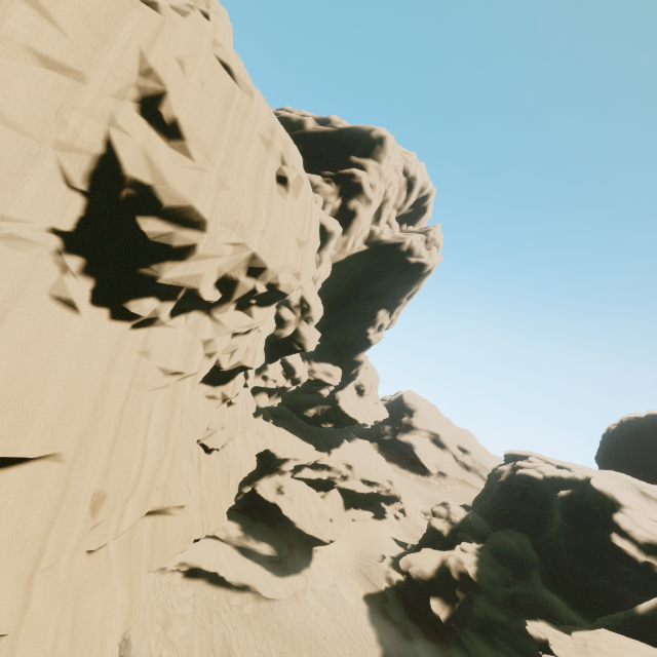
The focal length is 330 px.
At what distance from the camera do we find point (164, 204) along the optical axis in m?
9.39

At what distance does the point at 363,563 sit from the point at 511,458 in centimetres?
2617

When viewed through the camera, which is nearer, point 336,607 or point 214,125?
point 214,125

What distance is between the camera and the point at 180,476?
11.7 metres

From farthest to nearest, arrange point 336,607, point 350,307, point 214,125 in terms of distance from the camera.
point 350,307 → point 336,607 → point 214,125

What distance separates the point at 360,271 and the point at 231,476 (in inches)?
1076

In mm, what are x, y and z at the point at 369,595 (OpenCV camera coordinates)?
(3881, 25592, 31438)

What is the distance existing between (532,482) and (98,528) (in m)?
45.3

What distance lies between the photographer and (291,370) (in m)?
34.0

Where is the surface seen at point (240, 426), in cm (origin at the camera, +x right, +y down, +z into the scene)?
(-525, 587, 1966)

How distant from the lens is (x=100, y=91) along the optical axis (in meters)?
8.59

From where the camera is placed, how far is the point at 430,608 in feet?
92.2

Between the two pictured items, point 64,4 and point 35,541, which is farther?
point 64,4

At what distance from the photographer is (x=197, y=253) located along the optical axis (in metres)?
10.0

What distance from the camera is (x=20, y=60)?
6.93m

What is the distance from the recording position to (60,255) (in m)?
8.27

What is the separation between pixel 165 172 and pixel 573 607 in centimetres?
4321

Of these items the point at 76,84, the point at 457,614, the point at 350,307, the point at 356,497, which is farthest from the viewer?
the point at 356,497

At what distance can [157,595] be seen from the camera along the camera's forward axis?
79.9 ft

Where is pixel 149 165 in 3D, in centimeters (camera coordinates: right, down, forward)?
(-514, -467, 942)

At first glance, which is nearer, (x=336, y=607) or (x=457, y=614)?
(x=457, y=614)

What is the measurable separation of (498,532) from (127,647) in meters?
34.1

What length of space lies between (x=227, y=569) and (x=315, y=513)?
9987 millimetres
